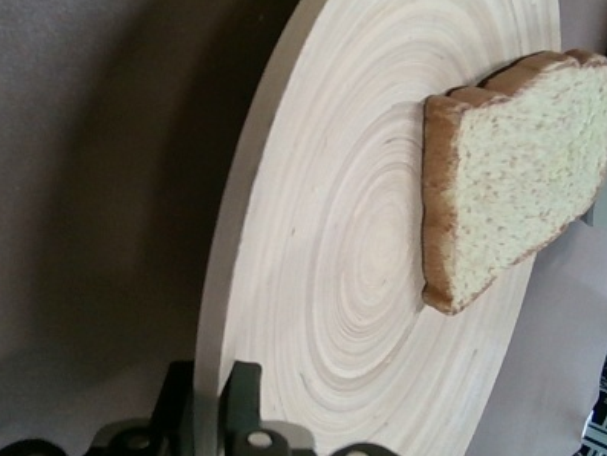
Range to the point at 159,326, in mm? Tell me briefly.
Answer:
The distance between the lens and the point at 159,326 is 185mm.
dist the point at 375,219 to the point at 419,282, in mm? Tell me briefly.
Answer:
Taking depth into account, the point at 375,219 and the point at 419,282 are 62mm apart.
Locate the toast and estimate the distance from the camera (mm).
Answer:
520,175, 300mm
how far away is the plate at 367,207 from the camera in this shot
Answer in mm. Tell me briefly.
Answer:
The z-distance from the camera to the plate at 367,207 is 237mm.
